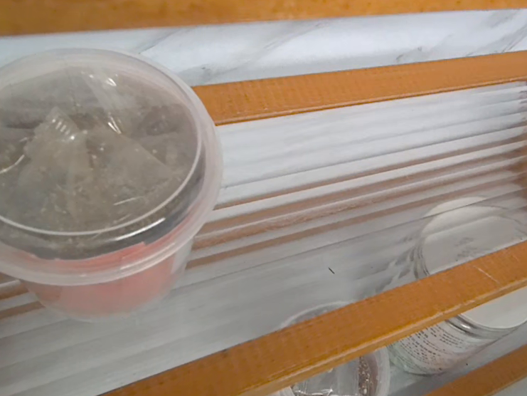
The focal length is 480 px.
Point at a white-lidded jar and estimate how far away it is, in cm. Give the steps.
Position in the image: (76, 147)
Opposite edges: (19, 279), (130, 54)
Apparent size = √((130 - 19)² + (279 - 54)²) = 251 px
Actual size ≈ 7.9 cm
Depth = focal length × actual size / apparent size = 480 × 7.9 / 251 = 15.1 cm
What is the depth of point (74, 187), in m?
0.138
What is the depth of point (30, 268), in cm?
12.9
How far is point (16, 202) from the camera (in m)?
0.132
